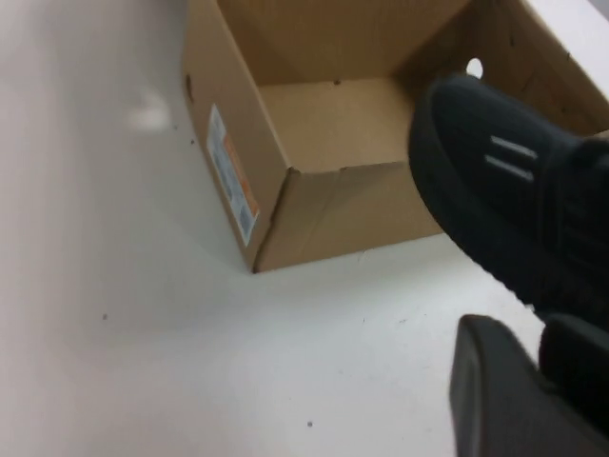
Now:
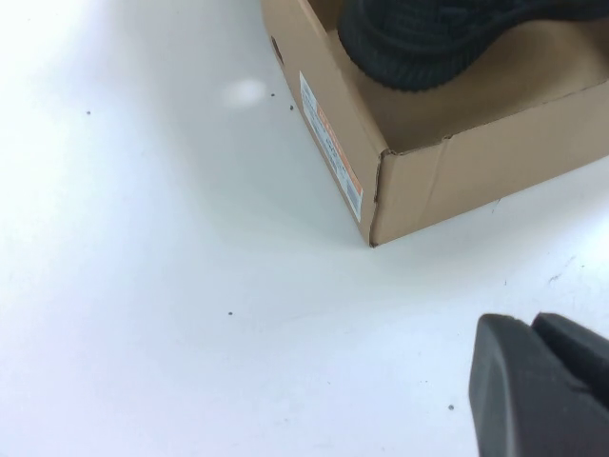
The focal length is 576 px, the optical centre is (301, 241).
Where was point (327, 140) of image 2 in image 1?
[228, 169]
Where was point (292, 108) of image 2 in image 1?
[193, 142]
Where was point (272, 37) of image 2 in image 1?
[187, 75]
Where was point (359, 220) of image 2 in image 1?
[246, 244]
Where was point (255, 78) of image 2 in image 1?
[162, 109]
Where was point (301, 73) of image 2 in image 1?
[214, 105]
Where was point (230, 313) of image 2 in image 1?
[105, 312]
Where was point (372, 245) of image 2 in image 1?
[254, 271]
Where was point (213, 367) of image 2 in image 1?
[78, 362]
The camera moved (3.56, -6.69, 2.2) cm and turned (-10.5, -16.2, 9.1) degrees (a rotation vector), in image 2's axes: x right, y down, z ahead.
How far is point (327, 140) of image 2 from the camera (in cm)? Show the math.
In image 1: (228, 169)
Lens distortion: small
Corrected for the turn = (228, 169) rotated by (10.5, 16.2, -9.1) degrees = (372, 57)
Disparity in y = 57 - 140 = -83 px
Pixels from centre = 57 - 241 = -184 px
Depth = (focal length × move down - pixels from centre × move ahead) / disparity = (576 × (-6.69) - (-184) × 2.2) / (-83) = (-3853.44 - (-404.8)) / (-83) = -3448.64 / (-83) = 41.5 cm
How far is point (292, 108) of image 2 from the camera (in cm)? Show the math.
In image 1: (193, 142)
Lens distortion: small
Corrected for the turn = (193, 142) rotated by (10.5, 16.2, -9.1) degrees = (332, 37)
Disparity in y = 37 - 108 = -71 px
Pixels from centre = 37 - 241 = -204 px
Depth = (focal length × move down - pixels from centre × move ahead) / disparity = (576 × (-6.69) - (-204) × 2.2) / (-71) = (-3853.44 - (-448.8)) / (-71) = -3404.64 / (-71) = 48.0 cm
